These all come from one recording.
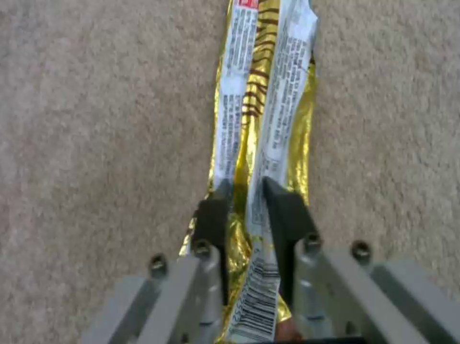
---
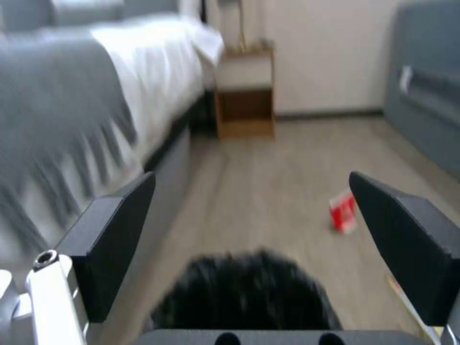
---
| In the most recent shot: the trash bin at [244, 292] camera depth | 0.341 metres |
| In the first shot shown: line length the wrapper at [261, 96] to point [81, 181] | 0.106 metres |
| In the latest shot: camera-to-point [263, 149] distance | 1.481 metres |
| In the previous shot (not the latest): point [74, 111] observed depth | 0.134 metres |
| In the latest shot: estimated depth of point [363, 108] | 1.775 metres |
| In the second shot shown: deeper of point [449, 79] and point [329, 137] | point [329, 137] |
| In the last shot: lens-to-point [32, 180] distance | 0.355 metres |
